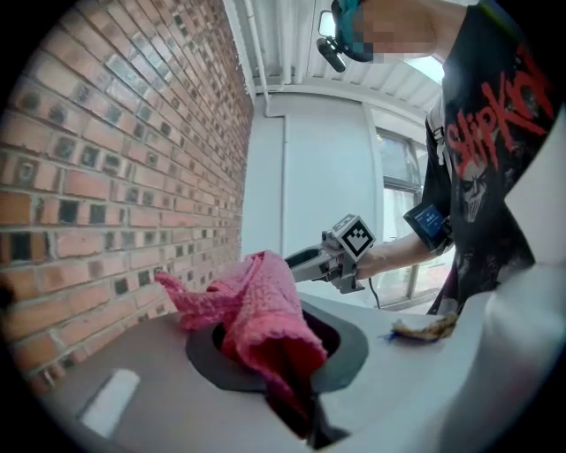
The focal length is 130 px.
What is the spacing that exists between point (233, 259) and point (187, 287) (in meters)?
0.537

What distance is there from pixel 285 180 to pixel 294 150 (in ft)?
1.052

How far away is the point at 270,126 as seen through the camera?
122.4 centimetres

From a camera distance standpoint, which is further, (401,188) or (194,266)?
(401,188)

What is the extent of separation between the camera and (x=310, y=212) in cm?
118.8

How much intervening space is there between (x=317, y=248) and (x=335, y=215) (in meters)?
0.992

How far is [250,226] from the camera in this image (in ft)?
3.941

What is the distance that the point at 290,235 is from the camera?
1186mm

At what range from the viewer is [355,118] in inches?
47.16

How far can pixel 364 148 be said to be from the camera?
46.70 inches

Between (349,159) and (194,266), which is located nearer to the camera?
(194,266)

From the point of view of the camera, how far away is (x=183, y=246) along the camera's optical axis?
47.1cm

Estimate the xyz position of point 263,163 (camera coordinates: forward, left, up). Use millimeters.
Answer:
(1216, 215, 583)

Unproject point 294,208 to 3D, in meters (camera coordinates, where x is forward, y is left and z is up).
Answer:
(1.191, -0.086, 0.138)

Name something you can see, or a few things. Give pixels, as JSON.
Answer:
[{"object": "pink cloth", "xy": [261, 305]}]

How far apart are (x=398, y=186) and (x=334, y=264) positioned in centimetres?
196.1

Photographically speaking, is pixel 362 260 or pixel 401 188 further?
pixel 401 188

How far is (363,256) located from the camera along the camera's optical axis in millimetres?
229
